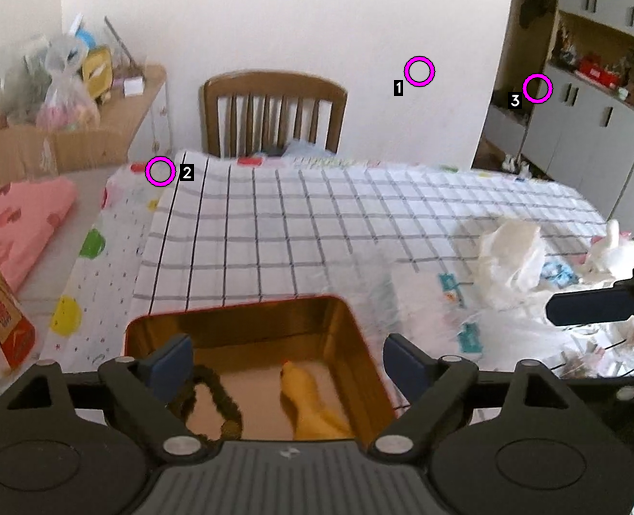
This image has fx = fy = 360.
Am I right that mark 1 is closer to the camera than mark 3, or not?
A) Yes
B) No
A
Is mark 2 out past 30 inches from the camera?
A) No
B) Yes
A
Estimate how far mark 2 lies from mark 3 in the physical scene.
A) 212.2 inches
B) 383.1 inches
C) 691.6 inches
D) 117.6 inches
D
